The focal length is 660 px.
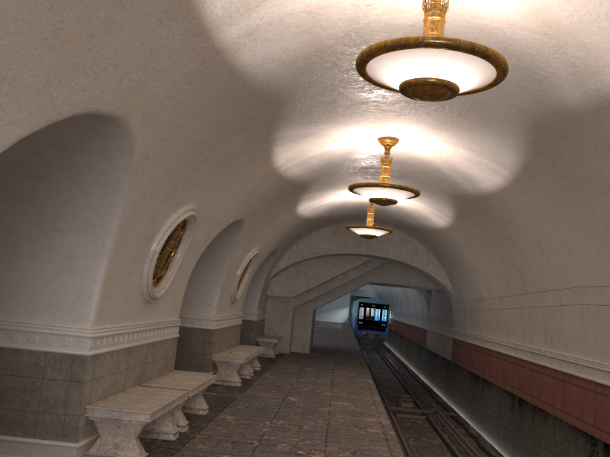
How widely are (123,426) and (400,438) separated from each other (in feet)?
26.5

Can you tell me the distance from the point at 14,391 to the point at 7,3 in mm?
4113

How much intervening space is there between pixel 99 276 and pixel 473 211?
7.27 m

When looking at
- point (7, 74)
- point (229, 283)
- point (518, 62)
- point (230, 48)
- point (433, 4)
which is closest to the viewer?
point (7, 74)

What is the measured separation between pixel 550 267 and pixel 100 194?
6610 millimetres

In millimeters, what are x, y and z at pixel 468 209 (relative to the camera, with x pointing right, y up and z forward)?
(2909, 337, 11629)

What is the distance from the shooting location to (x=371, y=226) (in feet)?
44.2

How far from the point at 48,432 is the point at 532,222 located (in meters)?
6.74

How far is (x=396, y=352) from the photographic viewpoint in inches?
1489

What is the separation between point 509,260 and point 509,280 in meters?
0.65

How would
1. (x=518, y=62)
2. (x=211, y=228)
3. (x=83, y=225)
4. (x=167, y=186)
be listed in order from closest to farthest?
(x=518, y=62) < (x=83, y=225) < (x=167, y=186) < (x=211, y=228)

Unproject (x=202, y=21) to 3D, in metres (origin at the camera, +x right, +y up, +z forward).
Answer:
(-0.69, 1.41, 4.52)

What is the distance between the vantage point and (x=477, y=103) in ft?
22.9

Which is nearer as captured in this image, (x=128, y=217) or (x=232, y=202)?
(x=128, y=217)

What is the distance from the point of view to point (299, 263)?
19596 mm

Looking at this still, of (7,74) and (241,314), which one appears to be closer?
(7,74)

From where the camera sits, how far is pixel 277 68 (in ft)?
19.5

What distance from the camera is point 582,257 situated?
8261mm

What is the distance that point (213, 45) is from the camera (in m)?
4.93

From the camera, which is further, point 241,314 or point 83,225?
point 241,314

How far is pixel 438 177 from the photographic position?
10.8 meters

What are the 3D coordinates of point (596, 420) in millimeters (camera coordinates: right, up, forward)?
(3662, -2415, 8179)

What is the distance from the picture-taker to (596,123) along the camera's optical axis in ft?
19.3
